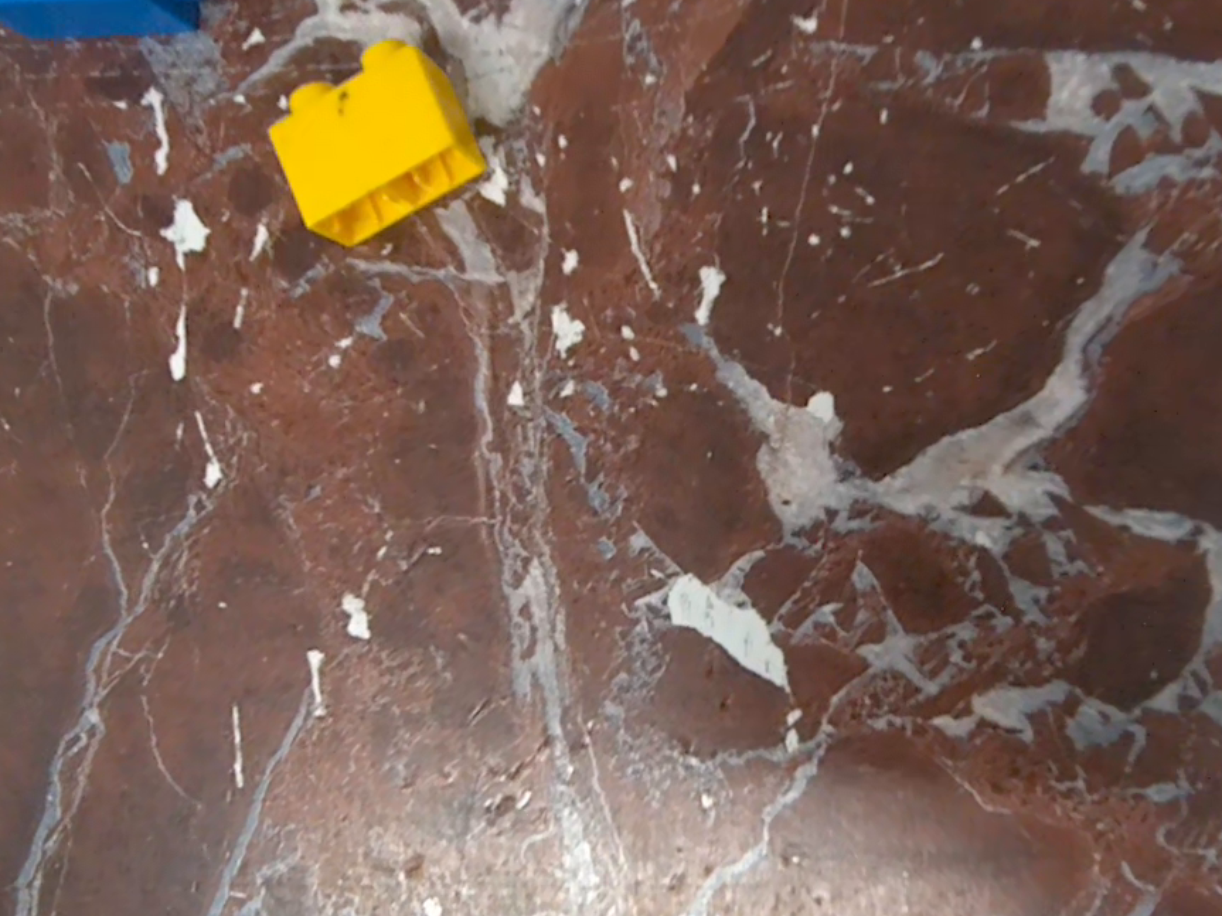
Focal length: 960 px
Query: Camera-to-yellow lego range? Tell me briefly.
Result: Close to 17.2 centimetres.
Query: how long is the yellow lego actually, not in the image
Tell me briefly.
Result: Probably 3.4 centimetres.
